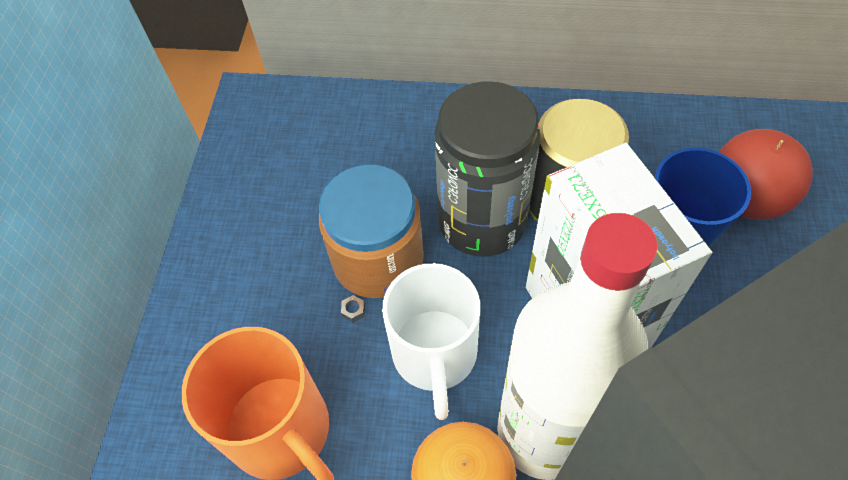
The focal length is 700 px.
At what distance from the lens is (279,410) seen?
57.4cm

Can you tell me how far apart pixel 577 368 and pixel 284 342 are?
0.22 meters

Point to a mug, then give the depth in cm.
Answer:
(433, 322), 60.8 cm

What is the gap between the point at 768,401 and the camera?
0.810 feet

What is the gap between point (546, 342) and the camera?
372mm

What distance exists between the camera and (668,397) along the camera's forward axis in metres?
0.25

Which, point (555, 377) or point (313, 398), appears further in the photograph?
point (313, 398)

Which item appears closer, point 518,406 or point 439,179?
point 518,406

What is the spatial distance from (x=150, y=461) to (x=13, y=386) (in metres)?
0.13

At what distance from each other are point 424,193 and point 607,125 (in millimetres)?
190

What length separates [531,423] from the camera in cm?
43.9

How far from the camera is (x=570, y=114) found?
1.909ft

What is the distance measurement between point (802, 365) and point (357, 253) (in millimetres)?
361

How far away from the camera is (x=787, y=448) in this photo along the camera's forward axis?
239 mm

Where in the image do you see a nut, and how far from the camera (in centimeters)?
[349,303], 61.9 centimeters

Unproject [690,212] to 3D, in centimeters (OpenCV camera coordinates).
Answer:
(24.4, -2.5, 64.4)

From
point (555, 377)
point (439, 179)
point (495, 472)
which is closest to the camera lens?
point (555, 377)

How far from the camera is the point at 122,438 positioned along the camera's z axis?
572mm

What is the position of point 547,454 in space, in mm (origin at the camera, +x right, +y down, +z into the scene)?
(84, 145, 477)
